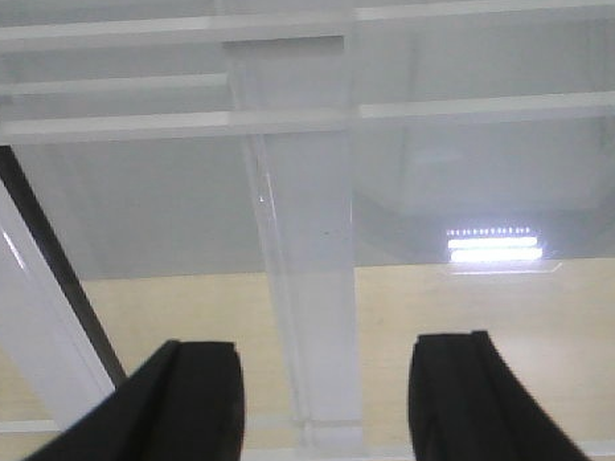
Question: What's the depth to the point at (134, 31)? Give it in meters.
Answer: 0.427

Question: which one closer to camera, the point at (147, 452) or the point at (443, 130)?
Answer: point at (147, 452)

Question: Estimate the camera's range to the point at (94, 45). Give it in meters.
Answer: 0.434

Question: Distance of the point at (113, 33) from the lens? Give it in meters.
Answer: 0.428

